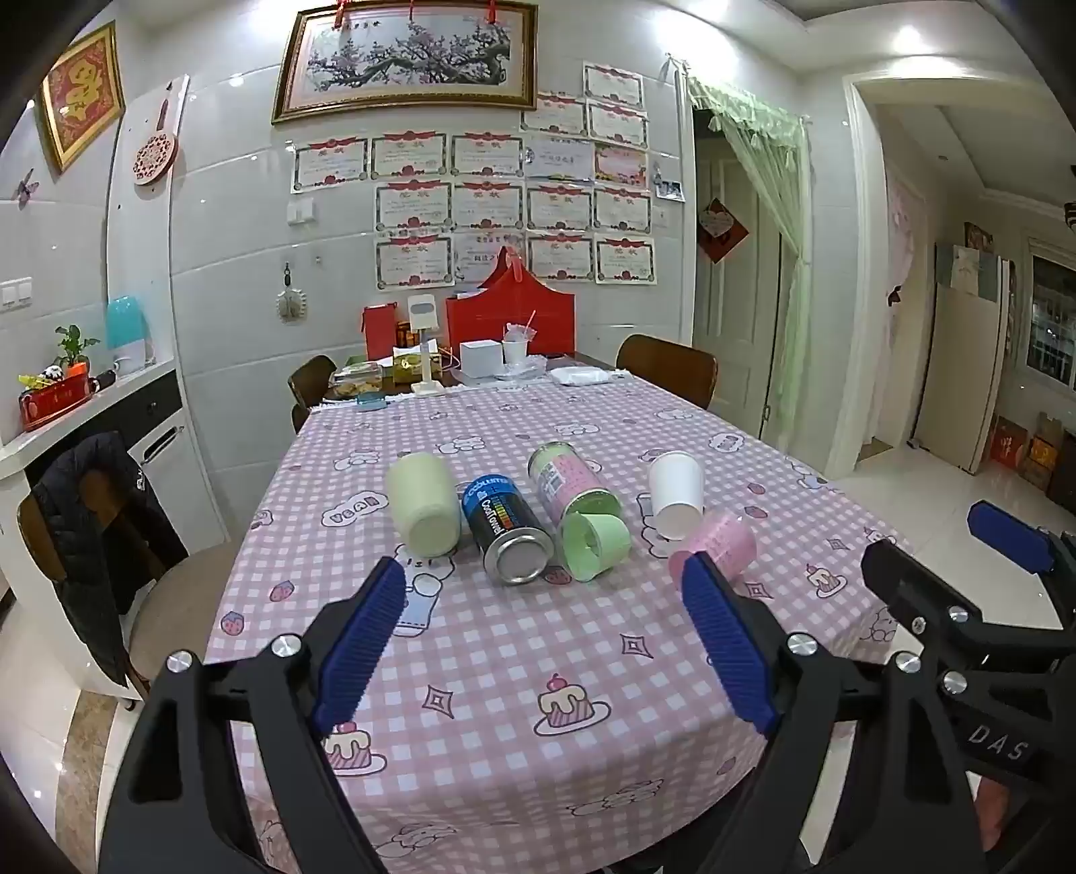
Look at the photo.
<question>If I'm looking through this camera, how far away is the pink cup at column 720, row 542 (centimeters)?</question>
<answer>33.5 cm</answer>
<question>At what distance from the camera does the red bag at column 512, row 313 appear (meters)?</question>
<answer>1.249 m</answer>
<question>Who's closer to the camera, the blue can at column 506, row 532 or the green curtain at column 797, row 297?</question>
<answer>the blue can</answer>
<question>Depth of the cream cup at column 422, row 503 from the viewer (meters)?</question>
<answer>0.383 m</answer>
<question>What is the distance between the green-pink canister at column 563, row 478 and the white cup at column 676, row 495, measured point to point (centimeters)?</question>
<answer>12.1 cm</answer>
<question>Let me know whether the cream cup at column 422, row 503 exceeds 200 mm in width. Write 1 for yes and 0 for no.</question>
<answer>0</answer>
